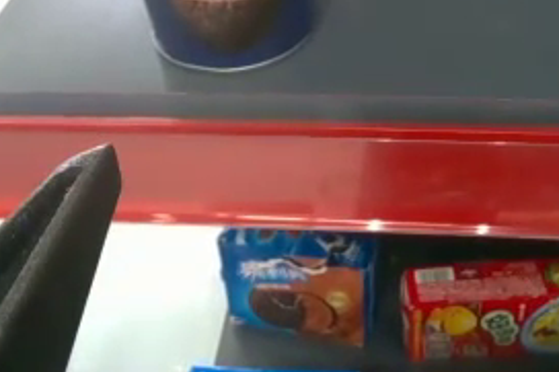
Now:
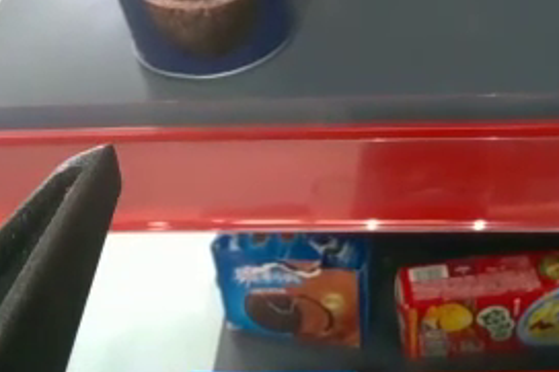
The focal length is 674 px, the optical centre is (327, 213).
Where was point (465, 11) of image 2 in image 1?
[488, 14]
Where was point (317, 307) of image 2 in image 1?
[321, 304]
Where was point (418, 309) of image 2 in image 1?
[422, 310]
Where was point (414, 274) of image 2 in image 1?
[420, 275]
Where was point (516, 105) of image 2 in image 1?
[538, 111]
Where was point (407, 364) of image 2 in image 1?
[410, 366]
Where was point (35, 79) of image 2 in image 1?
[54, 65]
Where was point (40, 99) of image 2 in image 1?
[58, 86]
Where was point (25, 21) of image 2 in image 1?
[45, 7]
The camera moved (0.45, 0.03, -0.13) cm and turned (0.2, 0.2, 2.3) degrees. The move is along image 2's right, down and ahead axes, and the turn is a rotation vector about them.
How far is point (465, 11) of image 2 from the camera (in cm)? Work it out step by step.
Same point in image 1: (488, 14)
Lens distortion: small
With the camera's turn undone = (488, 14) rotated by (-0.2, -0.2, -2.3) degrees = (477, 10)
Disparity in x = 477 - 465 = 12 px
Pixels from centre = 477 - 327 = 150 px
Depth = (focal length * move right - pixels from centre * move ahead) / disparity = (674 * 0.45 - 150 * (-0.13)) / 12 = (303.3 - (-19.5)) / 12 = 322.8 / 12 = 26.9 cm
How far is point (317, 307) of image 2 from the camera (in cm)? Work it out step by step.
Same point in image 1: (321, 304)
Lens distortion: small
With the camera's turn undone = (321, 304) rotated by (-0.2, -0.2, -2.3) degrees = (322, 307)
Disparity in x = 322 - 317 = 5 px, too small to triangulate
Depth ≈ 59.3 cm
